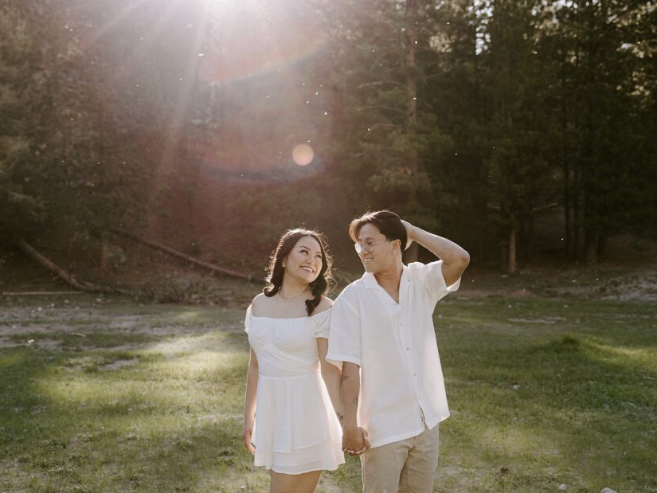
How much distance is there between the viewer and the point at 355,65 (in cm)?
2825

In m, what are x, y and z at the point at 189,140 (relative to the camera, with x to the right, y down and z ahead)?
(-6.68, -5.07, 33.49)

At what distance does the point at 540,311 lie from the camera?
778 inches

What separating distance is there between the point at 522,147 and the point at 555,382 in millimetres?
19967

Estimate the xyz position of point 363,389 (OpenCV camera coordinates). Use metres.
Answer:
(0.19, 0.79, 3.83)

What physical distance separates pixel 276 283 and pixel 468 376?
6879 millimetres

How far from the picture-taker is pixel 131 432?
24.4 feet

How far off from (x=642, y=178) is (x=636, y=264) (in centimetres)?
368

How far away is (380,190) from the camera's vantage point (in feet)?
94.9

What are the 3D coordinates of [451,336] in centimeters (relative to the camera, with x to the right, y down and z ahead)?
(257, 189, 1457)

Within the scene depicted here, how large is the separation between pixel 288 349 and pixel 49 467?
3580 millimetres

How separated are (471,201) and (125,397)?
23.2 m

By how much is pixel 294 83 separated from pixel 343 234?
7.16 meters

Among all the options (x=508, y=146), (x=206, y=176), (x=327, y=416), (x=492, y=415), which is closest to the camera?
(x=327, y=416)

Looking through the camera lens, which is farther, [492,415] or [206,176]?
[206,176]

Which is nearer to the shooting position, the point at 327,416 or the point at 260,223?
the point at 327,416

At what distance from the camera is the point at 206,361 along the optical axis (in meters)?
11.7

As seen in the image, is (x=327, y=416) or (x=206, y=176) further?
(x=206, y=176)

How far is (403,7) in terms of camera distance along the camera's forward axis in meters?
27.8

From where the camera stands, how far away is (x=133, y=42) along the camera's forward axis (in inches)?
1106

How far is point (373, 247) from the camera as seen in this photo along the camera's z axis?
3.90 m

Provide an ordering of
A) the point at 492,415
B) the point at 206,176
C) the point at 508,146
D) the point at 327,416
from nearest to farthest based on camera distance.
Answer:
1. the point at 327,416
2. the point at 492,415
3. the point at 508,146
4. the point at 206,176

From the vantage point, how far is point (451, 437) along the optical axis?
729 centimetres
